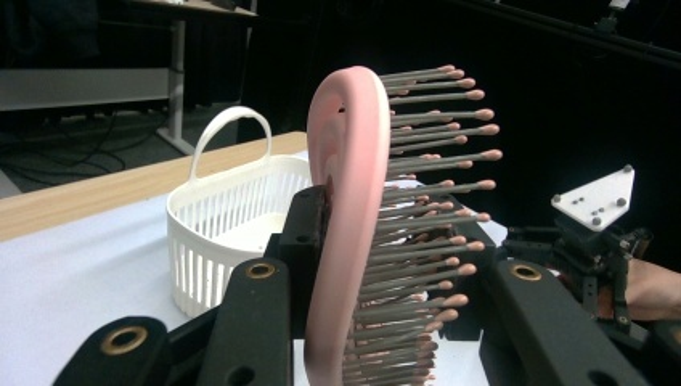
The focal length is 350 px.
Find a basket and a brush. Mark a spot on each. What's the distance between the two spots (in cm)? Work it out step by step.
Basket: at (228, 206), depth ≈ 33.0 cm
Brush: at (375, 306), depth ≈ 8.3 cm
Gap in the image plane ≈ 11.5 cm
Depth gap = 33.0 - 8.3 = 24.7 cm
Total distance = √(gap in the image plane² + depth gap²) = √(11.5² + 24.7²) = 27.2 cm
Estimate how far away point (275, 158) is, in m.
0.352
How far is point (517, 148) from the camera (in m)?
1.248
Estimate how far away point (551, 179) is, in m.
1.210
